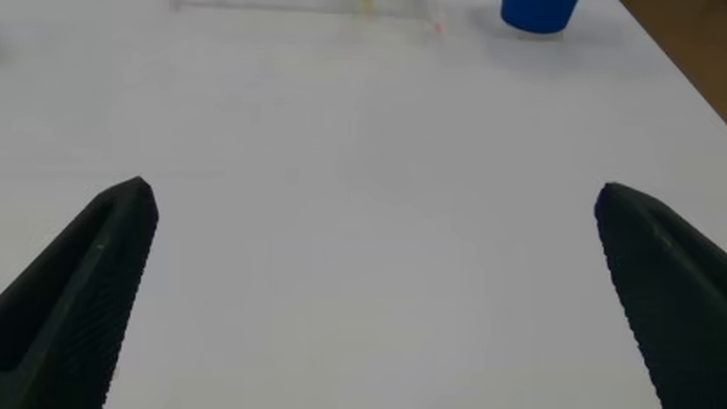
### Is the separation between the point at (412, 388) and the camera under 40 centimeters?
yes

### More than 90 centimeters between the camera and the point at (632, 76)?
no

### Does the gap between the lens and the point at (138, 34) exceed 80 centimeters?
no

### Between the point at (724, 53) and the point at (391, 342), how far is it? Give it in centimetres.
244.4 centimeters

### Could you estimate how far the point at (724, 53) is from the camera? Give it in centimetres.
221.2 centimeters

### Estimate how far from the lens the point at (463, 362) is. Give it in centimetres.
25.7 centimeters

